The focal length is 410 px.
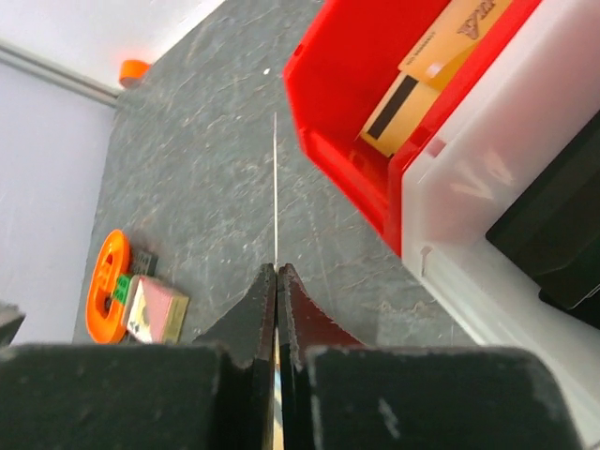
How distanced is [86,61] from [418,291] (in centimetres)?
74.9

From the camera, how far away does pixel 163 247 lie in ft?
1.590

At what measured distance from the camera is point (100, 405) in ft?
0.100

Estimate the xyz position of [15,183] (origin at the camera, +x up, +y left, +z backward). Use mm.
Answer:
(74, 503, -689)

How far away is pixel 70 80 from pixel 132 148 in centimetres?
25.5

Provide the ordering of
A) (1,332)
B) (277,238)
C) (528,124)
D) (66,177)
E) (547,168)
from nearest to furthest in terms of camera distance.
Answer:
(528,124)
(547,168)
(1,332)
(277,238)
(66,177)

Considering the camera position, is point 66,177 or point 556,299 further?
point 66,177

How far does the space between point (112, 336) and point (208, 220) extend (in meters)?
0.196

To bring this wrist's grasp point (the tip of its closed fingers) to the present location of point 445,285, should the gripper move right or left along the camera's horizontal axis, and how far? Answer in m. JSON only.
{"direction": "right", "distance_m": 0.075}

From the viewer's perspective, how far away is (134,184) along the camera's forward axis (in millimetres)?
598

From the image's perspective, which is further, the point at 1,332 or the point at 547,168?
the point at 1,332

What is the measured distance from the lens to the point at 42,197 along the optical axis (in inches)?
28.27

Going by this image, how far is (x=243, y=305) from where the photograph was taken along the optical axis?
102 millimetres

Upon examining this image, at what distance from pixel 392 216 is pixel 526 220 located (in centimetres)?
6.5

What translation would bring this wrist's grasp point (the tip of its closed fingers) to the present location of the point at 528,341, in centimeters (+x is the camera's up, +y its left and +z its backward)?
(-2.7, -9.4, -0.6)

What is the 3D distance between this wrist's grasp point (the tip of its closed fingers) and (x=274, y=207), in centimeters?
20.5

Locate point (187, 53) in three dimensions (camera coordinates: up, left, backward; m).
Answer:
(0.242, 0.160, -0.565)

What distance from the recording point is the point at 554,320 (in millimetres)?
176

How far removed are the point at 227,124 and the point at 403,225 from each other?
0.987 ft

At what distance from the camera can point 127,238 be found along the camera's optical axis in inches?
20.54

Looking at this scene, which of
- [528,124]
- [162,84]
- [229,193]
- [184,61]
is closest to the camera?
[528,124]

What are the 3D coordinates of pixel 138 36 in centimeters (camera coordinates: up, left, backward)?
(30.6, 26.2, -64.1)

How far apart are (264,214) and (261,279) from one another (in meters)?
0.236

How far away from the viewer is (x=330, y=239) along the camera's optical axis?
297mm

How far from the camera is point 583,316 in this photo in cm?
17.7

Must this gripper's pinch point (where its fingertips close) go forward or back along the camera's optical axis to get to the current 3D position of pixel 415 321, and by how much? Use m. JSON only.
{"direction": "forward", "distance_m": 0.087}
